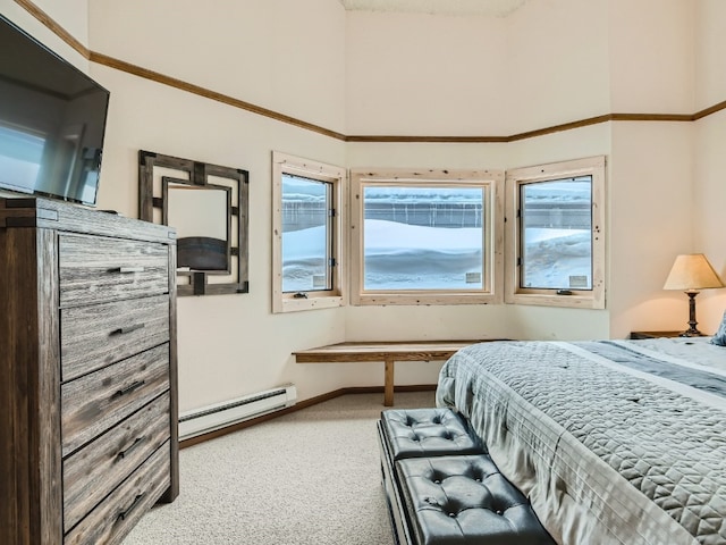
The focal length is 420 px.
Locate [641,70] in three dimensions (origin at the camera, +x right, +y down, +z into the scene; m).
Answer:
(2.32, -1.68, 3.52)

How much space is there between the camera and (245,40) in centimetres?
323

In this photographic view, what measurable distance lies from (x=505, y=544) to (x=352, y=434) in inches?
79.5

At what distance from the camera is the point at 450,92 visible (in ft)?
13.4

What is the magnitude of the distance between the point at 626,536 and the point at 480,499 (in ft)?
1.88

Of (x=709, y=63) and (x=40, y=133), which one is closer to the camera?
(x=40, y=133)

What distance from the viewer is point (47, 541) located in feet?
4.23

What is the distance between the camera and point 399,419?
217 cm

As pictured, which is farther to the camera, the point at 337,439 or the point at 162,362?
the point at 337,439

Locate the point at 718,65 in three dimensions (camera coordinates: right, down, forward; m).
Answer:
(2.77, -1.61, 3.28)

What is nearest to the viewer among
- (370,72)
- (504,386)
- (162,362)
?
(504,386)

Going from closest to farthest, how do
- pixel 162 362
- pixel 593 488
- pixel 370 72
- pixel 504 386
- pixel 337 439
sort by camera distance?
pixel 593 488, pixel 504 386, pixel 162 362, pixel 337 439, pixel 370 72

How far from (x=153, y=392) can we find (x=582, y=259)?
353 centimetres

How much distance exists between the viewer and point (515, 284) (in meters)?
4.12

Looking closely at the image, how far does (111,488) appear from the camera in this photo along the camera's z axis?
5.41 feet

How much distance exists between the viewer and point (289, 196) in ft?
12.3

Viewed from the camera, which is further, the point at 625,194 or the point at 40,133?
the point at 625,194

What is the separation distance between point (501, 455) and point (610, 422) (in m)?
0.51

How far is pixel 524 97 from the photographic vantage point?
400 cm

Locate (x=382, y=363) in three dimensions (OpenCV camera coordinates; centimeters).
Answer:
(19, 88, 409)

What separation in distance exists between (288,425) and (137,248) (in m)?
1.99

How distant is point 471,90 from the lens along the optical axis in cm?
410

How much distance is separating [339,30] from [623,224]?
307 cm
